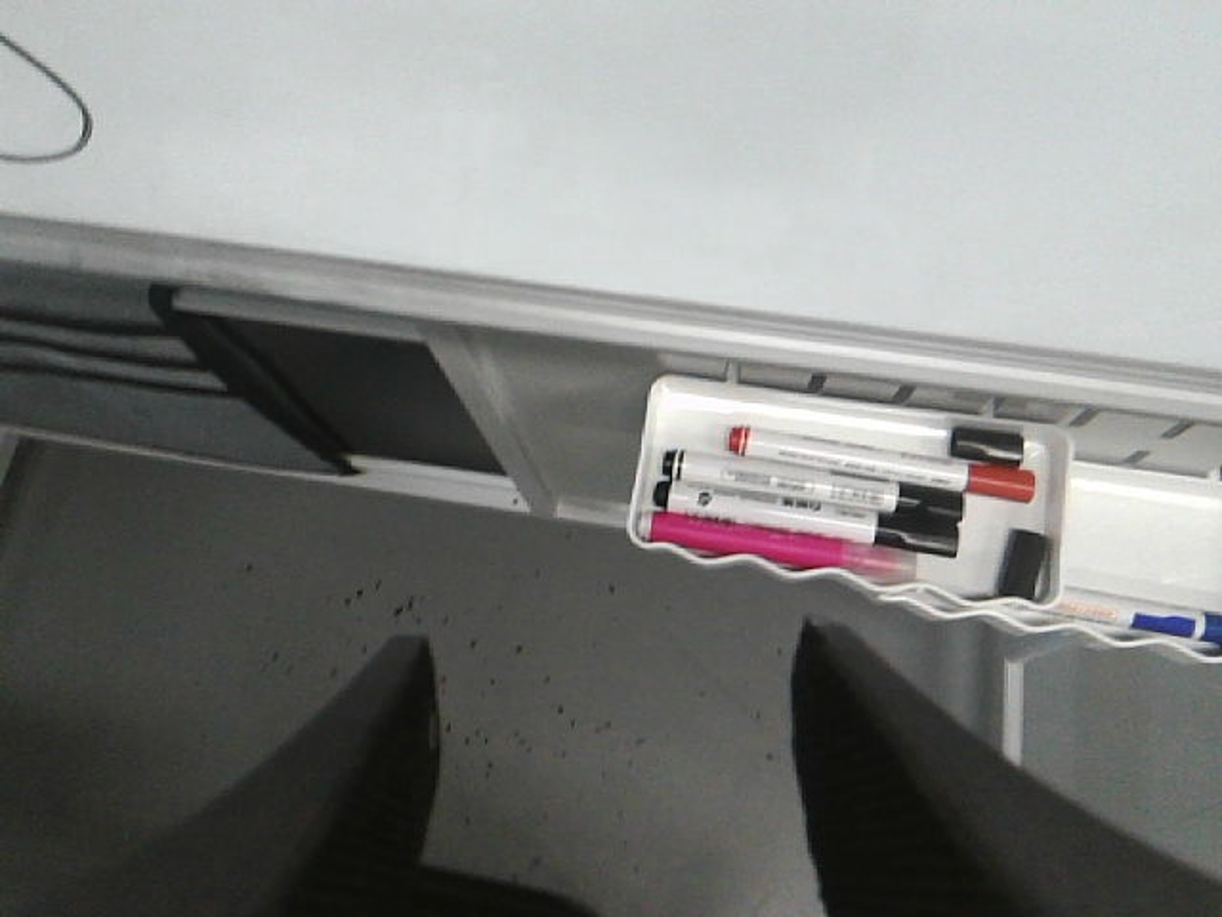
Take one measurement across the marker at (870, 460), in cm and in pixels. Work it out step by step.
Physical size ≈ 14.3 cm
Opposite edges: (728, 438), (1033, 487)
Size in pixels = √((1033 − 728)² + (487 − 438)²) = 309 px
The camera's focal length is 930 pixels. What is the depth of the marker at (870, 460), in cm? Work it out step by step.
Distance = focal length × physical size ÷ size in pixels = 930 × 14.3 ÷ 309 = 43.0 cm
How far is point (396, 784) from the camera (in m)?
0.094
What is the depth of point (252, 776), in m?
0.081
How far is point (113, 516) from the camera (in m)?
1.190
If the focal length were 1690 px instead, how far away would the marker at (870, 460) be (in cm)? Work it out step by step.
Distance = focal length × physical size ÷ size in pixels = 1690 × 14.3 ÷ 309 = 78.2 cm
